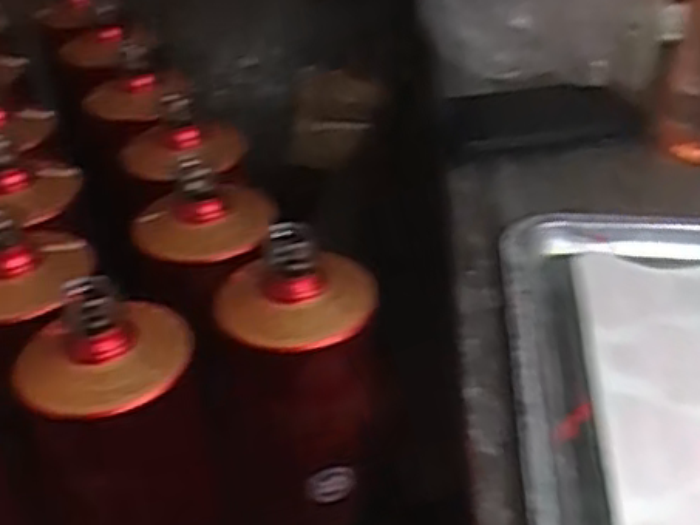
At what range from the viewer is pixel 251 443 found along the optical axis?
0.459 metres

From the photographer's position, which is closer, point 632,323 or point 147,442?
point 147,442

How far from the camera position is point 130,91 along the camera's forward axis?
2.164 ft

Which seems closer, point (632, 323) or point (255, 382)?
point (255, 382)

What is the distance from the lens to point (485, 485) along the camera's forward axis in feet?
1.330

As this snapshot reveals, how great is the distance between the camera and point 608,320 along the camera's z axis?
1.641ft

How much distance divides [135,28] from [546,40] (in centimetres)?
33.2

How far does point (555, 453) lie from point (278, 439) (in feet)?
0.461

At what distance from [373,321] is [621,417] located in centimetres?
13.0

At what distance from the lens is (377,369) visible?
1.519 feet

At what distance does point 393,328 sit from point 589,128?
0.275m

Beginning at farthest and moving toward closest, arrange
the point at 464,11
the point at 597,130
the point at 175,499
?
1. the point at 464,11
2. the point at 597,130
3. the point at 175,499

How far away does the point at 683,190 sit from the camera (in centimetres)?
65.3

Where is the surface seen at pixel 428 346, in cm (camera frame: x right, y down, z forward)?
(4.1, 4.3, 46.6)

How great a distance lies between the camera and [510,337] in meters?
0.462

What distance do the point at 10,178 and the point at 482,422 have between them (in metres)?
0.322

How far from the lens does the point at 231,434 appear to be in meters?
0.451

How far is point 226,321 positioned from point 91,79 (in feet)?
1.124

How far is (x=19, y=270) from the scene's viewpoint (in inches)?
19.00

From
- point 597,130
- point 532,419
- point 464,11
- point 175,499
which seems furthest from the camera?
point 464,11

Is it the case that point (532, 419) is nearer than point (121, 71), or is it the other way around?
point (532, 419)

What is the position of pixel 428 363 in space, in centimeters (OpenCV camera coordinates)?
(4.1, 5.3, 47.4)

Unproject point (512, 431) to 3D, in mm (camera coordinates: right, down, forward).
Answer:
(75, 78, 421)
